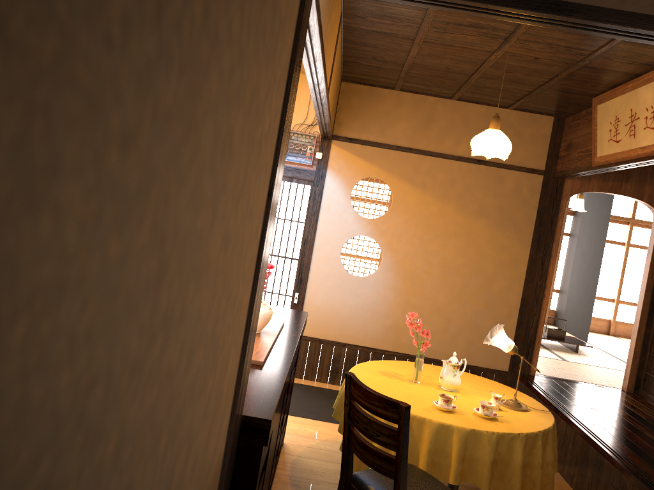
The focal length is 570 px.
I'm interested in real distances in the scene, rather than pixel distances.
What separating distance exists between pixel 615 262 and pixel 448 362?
1213cm

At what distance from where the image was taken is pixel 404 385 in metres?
3.66

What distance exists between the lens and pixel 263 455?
2124 millimetres

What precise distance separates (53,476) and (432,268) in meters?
5.32

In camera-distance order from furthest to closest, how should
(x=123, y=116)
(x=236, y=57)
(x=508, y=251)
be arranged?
(x=508, y=251) > (x=236, y=57) > (x=123, y=116)

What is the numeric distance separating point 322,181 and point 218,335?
14.6 feet

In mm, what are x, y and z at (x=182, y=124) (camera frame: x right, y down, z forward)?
(-195, -141, 763)

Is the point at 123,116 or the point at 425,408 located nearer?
the point at 123,116

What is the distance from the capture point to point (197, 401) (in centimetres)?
120

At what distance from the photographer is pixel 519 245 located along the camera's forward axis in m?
5.67

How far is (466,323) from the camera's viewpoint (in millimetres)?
5701

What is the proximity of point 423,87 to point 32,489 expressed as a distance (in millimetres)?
5268

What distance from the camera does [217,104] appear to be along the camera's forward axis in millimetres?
933

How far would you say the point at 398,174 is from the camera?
5.68 metres

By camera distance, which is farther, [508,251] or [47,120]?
[508,251]

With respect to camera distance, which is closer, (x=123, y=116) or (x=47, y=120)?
(x=47, y=120)

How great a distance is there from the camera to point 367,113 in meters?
5.68

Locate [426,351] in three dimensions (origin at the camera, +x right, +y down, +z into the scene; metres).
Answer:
(1.00, 1.25, 5.71)

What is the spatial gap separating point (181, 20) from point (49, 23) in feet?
0.98

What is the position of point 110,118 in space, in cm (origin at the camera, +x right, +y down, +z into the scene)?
(-21, -10, 54)

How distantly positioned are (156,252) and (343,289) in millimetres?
5024

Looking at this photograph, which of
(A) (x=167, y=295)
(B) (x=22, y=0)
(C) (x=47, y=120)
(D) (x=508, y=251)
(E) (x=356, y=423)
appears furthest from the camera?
(D) (x=508, y=251)

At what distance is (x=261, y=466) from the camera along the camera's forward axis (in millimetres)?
2046
